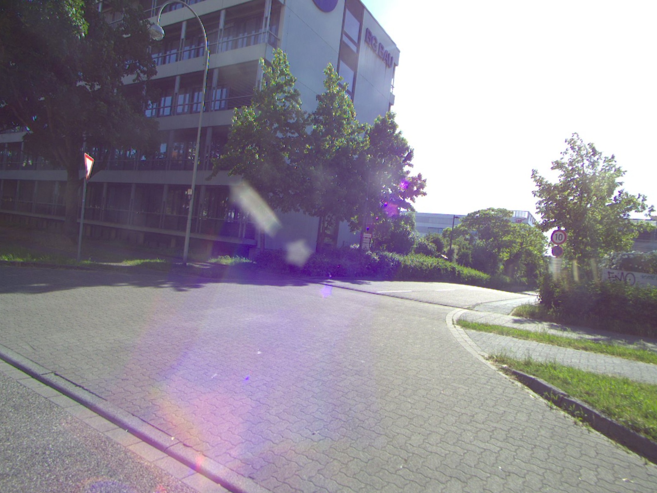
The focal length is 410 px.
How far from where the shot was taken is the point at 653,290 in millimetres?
10912

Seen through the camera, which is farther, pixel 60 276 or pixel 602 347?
pixel 60 276

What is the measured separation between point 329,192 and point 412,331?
12.5 meters

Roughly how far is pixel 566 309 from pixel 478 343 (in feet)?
17.9

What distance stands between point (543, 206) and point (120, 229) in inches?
1099

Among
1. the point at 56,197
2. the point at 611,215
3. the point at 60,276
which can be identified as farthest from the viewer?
the point at 56,197

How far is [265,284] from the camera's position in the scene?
12832 millimetres

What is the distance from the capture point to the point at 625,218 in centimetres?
1600

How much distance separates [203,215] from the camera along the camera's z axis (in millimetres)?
25753

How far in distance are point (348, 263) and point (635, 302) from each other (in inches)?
420

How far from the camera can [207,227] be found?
27076 millimetres

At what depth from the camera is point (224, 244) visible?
25892 millimetres

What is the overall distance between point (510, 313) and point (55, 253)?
15.8m

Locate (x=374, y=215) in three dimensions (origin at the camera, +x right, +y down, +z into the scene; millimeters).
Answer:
(2669, -1694, 23114)

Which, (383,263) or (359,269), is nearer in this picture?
(359,269)

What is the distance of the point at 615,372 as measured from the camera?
5.63m

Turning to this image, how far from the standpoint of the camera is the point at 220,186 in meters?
24.8

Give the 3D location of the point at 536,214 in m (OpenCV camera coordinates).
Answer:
(10.47, -1.57, 19.98)

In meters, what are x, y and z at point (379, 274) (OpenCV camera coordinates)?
(2.63, 1.37, 20.59)

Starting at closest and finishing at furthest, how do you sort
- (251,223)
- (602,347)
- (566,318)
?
(602,347) → (566,318) → (251,223)

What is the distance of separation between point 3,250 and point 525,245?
68.7 metres

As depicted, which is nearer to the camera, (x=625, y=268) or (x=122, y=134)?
(x=625, y=268)

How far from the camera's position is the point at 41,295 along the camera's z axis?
7.68m
